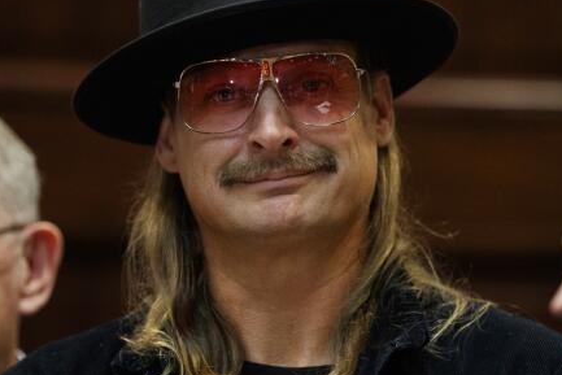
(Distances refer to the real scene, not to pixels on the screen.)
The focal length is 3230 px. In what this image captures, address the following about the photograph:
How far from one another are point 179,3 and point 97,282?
10.4ft

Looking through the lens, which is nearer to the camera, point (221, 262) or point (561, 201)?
point (221, 262)

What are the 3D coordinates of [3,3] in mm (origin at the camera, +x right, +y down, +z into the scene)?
(-667, -442, 7754)

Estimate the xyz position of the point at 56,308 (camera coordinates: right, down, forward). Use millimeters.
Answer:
(-539, 290, 7740)

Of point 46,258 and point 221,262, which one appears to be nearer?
point 221,262

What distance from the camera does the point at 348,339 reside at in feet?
15.2

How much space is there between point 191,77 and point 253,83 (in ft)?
0.40

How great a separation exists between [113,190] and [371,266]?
9.89 ft

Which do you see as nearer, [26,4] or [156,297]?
[156,297]

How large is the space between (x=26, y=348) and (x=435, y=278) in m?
2.95

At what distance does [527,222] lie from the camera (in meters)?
7.96

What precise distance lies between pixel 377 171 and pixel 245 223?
1.31ft

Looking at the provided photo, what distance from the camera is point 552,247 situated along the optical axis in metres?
7.93

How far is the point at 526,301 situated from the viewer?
7.96 m

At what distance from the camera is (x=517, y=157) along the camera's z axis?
26.2ft

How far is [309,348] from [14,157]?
159 centimetres

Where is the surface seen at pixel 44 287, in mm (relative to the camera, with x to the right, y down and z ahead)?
(-453, 192, 6183)

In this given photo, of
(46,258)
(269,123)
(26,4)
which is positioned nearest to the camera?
(269,123)

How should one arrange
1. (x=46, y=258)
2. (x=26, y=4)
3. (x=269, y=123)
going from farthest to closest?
(x=26, y=4) → (x=46, y=258) → (x=269, y=123)

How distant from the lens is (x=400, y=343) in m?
4.50

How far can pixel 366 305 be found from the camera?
15.5 ft

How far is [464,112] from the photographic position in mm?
7949

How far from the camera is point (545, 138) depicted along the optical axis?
8.00 meters
